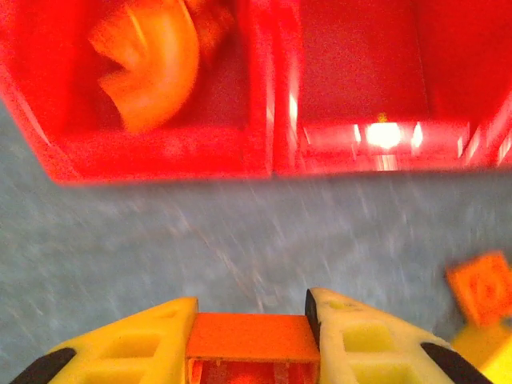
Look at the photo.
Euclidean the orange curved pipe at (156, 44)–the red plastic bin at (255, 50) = 3 in
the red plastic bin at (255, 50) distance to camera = 5 in
